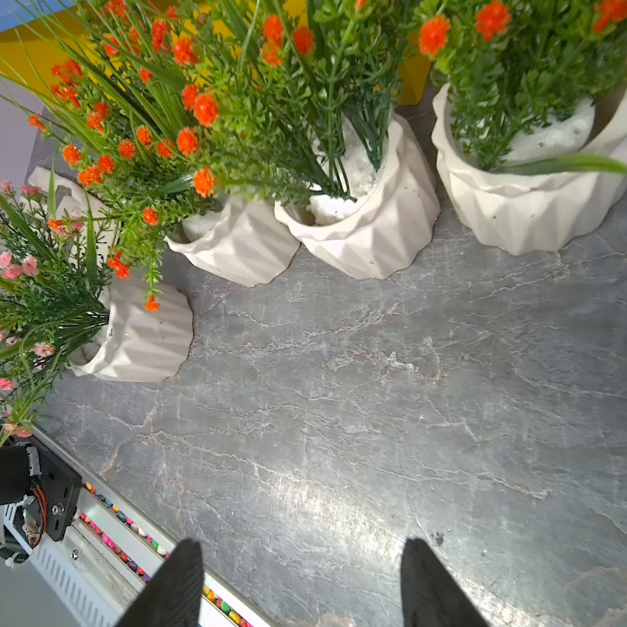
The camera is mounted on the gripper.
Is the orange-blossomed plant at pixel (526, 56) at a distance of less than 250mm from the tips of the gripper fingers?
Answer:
Yes
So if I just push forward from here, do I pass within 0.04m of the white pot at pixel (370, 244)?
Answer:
No
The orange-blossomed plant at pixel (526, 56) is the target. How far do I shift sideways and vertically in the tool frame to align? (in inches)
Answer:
Right: 3.1in, up: 4.3in
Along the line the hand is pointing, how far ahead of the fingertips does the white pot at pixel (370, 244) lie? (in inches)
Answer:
6.4in
